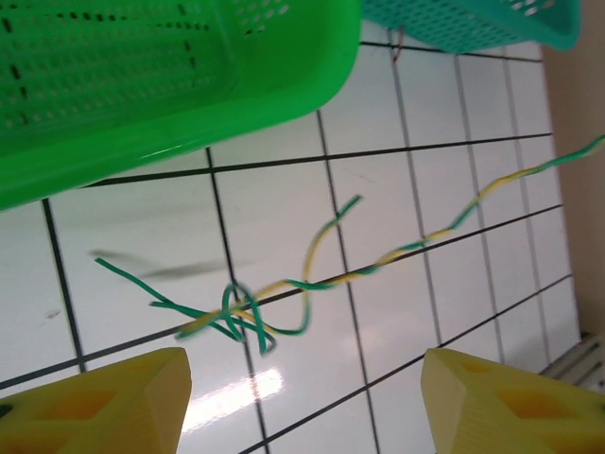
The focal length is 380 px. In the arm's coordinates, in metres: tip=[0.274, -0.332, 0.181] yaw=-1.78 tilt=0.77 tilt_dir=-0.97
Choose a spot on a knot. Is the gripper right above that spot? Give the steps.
Knot: at (241, 318)
Spot straight below the gripper: (156, 299)
Offset right in the picture ≈ 0.059 m
Offset up in the picture ≈ -0.017 m
Picture right, in the arm's axes = (cos(yaw), sin(yaw)) = (cos(-1.78), sin(-1.78)) = (-0.208, -0.978)
Picture up, in the arm's axes = (-sin(yaw), cos(yaw)) = (0.978, -0.208)
Move = offset right × picture right + offset up × picture up = 0.059 × (-0.208, -0.978) + (-0.017) × (0.978, -0.208) = (-0.029, -0.054) m
New position = tip + move = (0.274, -0.332) + (-0.029, -0.054) = (0.245, -0.386) m
Length of the move = √((-0.029)² + (-0.054)²) = 0.061 m
Lined up (within 0.02 m)? 0.061 ≥ 0.02, so no
